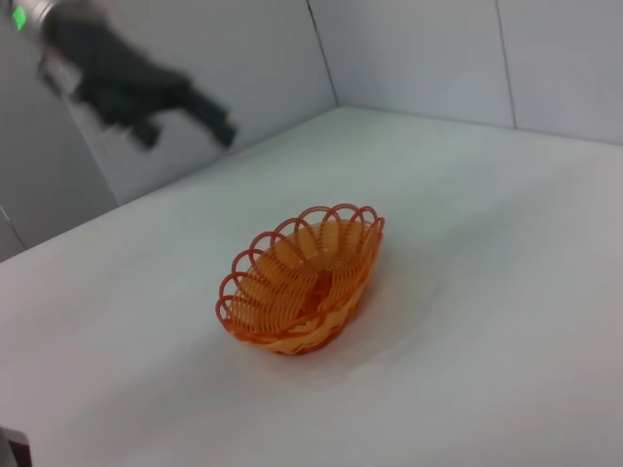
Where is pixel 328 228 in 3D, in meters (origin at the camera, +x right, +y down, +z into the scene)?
(0.009, -0.006, 0.515)

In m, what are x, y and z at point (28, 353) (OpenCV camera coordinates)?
(-0.272, 0.112, 0.560)

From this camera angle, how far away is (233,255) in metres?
0.614

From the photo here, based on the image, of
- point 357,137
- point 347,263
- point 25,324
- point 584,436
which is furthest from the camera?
point 357,137

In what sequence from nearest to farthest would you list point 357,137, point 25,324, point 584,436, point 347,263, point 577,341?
point 584,436, point 577,341, point 347,263, point 25,324, point 357,137

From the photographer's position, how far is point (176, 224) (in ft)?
2.441

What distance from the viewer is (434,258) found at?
19.41 inches

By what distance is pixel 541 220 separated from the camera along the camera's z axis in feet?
1.621

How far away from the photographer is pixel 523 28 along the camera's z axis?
0.608m

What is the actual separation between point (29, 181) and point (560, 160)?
84.3 cm

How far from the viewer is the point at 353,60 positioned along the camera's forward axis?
915 millimetres

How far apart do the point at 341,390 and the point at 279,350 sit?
0.057 m

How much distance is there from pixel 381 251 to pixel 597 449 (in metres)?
0.266

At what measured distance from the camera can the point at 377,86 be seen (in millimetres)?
889

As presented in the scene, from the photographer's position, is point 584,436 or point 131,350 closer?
point 584,436

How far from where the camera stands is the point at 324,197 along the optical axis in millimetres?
678

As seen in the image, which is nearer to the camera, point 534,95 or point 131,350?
point 131,350

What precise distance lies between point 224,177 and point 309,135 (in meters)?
0.152

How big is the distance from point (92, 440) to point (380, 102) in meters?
0.647

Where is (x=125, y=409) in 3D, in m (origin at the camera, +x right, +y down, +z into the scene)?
(-0.142, 0.128, 0.438)

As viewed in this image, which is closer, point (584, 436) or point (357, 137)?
point (584, 436)

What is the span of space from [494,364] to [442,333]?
4.8 cm

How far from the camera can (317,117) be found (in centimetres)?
99.2
